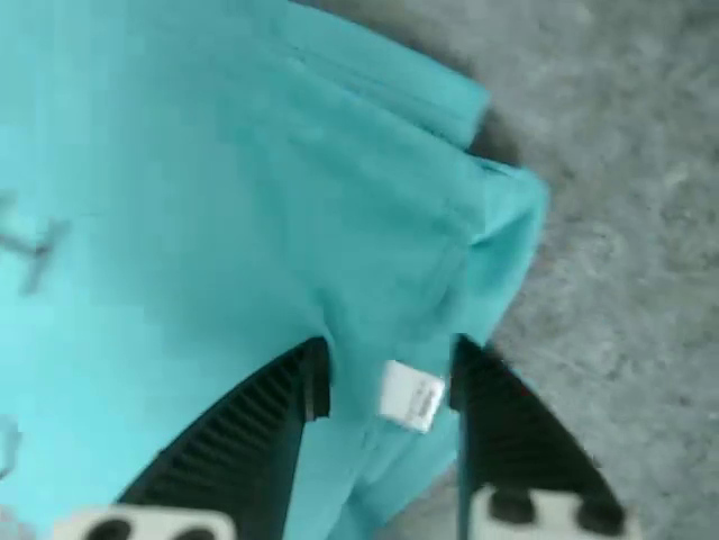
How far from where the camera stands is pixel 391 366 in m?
0.132

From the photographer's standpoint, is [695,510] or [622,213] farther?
[695,510]

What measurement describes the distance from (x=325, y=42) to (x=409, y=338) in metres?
0.075

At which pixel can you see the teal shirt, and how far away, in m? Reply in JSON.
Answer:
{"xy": [225, 201], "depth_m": 0.129}

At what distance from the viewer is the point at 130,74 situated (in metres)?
0.123

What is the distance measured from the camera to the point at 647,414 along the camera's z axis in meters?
0.170

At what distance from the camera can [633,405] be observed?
0.169m

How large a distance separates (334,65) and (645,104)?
0.293ft

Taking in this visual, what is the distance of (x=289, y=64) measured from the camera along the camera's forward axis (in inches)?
4.80

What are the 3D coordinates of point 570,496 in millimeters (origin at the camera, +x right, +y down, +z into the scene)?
(32, 34, 77)

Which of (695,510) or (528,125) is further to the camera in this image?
(695,510)

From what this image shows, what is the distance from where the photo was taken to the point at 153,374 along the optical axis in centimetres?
14.2

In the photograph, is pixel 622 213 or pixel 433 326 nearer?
pixel 433 326

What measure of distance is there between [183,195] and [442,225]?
65 mm

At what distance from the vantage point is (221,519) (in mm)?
74

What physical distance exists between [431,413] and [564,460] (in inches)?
2.13

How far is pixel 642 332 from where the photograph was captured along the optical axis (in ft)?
0.531

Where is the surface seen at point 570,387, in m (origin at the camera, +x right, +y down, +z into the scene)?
(0.070, 0.038, 0.168)
